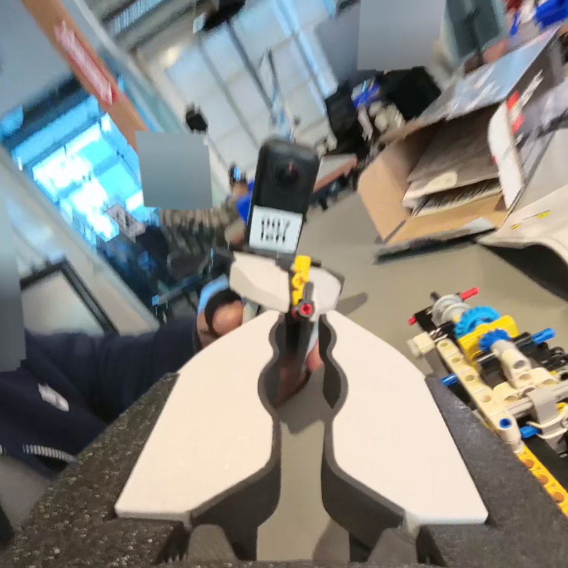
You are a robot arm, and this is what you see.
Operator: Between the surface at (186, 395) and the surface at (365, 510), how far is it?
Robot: A straight line from the surface at (365, 510) to the surface at (186, 395) would be 4.8 centimeters long.
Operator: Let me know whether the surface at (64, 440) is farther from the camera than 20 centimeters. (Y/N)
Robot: Y
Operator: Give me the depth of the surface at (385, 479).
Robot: The surface at (385, 479) has a depth from the camera of 6.3 centimeters.
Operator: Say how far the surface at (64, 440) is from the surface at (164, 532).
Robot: The surface at (64, 440) and the surface at (164, 532) sit about 31.1 centimeters from each other.
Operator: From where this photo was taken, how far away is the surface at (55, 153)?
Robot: The depth of the surface at (55, 153) is 455.6 centimeters.
